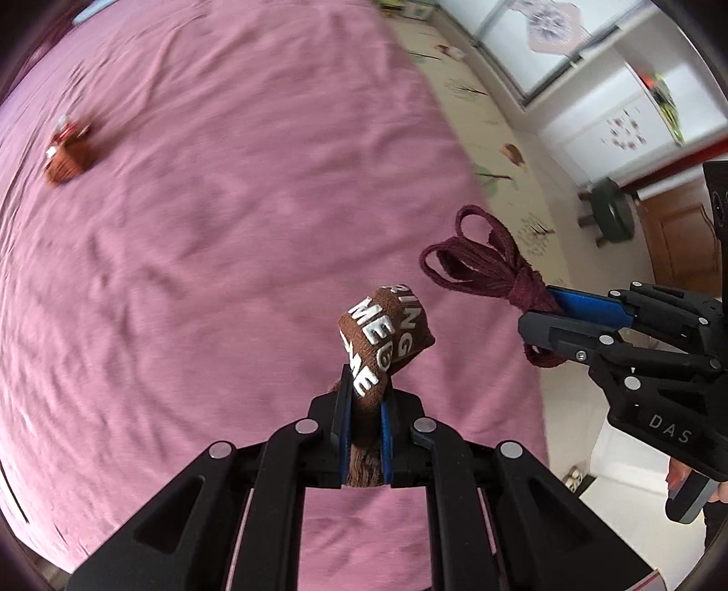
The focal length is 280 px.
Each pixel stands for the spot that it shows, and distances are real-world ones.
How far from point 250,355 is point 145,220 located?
0.160 m

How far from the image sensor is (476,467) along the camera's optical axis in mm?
63

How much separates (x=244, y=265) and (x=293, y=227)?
0.050 metres

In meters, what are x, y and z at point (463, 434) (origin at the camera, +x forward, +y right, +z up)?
(0.223, 0.089, -0.119)

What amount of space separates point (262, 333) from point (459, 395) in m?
0.175

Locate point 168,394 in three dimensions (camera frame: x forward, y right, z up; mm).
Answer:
(175, -159, -73)

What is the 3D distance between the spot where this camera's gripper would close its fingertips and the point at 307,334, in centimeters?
8.9

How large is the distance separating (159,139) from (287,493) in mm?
321

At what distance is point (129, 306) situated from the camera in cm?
17.5

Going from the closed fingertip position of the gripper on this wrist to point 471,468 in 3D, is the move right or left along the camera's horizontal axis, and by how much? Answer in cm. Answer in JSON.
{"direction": "right", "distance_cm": 2.7}

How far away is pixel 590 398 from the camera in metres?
0.989

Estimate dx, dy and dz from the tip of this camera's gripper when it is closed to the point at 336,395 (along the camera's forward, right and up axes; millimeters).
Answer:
(-36, -10, 3)

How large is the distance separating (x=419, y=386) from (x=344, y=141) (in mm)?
235

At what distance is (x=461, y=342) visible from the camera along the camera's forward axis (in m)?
0.240

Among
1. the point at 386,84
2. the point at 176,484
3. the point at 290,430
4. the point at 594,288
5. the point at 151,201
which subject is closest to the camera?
the point at 176,484

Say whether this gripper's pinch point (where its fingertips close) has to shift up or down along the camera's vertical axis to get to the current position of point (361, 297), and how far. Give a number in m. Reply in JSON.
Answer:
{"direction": "up", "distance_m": 0.040}

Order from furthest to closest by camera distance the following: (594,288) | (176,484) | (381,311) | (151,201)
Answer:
(594,288), (151,201), (381,311), (176,484)

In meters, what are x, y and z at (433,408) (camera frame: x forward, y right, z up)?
(0.225, 0.059, -0.090)

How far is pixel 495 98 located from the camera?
0.993 meters

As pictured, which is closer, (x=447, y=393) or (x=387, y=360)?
(x=387, y=360)

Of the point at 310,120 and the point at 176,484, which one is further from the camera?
the point at 310,120

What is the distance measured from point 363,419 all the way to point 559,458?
1.405m

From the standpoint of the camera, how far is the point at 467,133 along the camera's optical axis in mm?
914

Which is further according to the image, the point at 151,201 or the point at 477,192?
the point at 477,192

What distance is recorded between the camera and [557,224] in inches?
39.61

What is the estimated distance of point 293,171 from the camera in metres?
0.221

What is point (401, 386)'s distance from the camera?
0.222m
